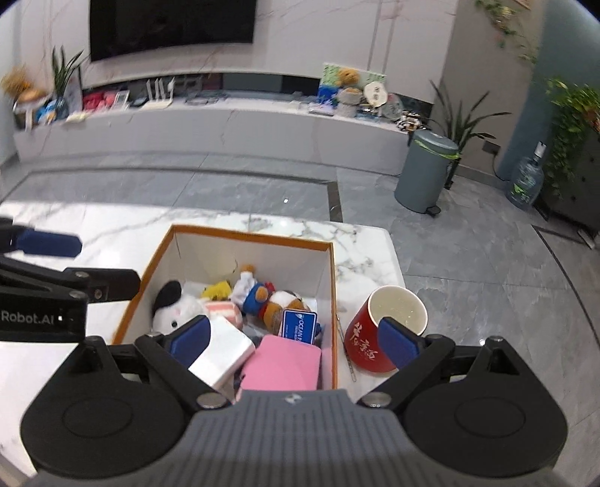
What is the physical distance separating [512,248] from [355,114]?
1217 mm

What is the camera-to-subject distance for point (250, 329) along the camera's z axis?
0.352 m

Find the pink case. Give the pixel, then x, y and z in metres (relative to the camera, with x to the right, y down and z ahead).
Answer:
[282, 362], at (-0.014, 0.109, 0.268)

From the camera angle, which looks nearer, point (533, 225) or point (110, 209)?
point (110, 209)

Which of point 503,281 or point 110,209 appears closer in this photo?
point 110,209

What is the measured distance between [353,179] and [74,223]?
1.373 meters

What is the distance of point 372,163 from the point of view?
5.189 feet

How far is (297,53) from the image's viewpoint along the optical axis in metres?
1.346

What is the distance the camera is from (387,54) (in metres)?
1.299

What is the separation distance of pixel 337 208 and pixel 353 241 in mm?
811

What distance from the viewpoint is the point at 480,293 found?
1010mm

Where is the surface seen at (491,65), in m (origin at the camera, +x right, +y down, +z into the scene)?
(1.289, -1.242, 1.193)

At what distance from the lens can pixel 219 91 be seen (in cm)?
155.8

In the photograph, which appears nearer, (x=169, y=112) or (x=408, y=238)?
(x=408, y=238)

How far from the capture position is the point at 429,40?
1.183m

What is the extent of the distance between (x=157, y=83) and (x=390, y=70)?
1461 mm

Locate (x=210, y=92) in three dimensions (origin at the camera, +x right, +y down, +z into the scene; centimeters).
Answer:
(-55.6, -104.5, 155.1)

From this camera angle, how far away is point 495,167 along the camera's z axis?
174.7cm
